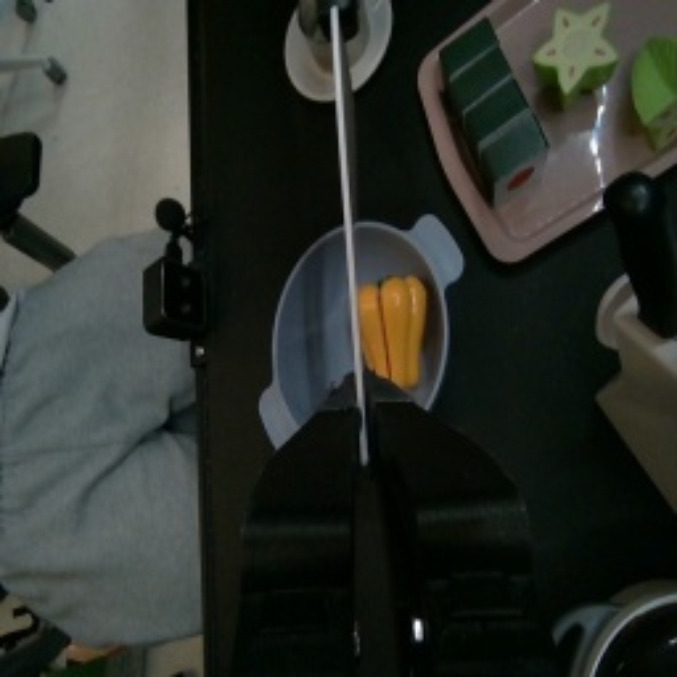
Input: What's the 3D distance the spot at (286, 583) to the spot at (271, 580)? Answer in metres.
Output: 0.003 metres
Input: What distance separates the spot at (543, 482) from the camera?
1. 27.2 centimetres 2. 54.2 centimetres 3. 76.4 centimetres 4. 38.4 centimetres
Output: 1.
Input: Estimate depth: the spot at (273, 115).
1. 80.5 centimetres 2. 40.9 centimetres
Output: 2.
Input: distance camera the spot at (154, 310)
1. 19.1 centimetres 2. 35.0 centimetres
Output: 2.
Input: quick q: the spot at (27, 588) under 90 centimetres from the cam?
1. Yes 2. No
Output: 1.
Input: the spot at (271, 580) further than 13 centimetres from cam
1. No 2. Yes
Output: 1.
